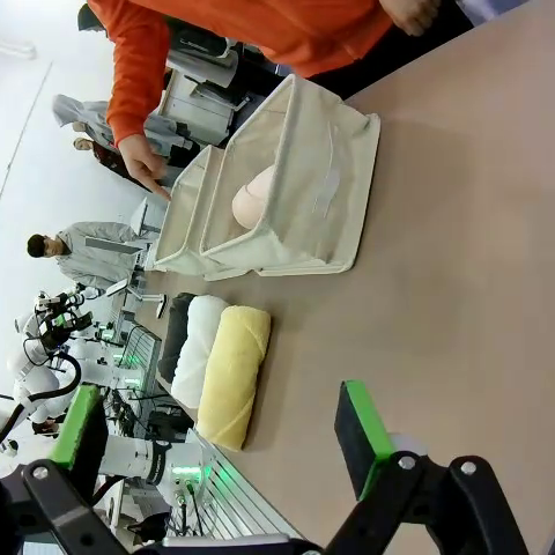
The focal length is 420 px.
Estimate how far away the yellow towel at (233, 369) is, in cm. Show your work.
Real span ≈ 21.1 cm
Endpoints: (216, 443), (248, 307)
Apparent span = sqrt((248 - 216)^2 + (443 - 307)^2) = 140 px
Distance = focal length * real span / apparent span = 420 * 21.1 / 140 = 63.3 cm
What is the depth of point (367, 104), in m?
0.533
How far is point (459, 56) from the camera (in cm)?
36.9
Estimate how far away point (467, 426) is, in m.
0.284
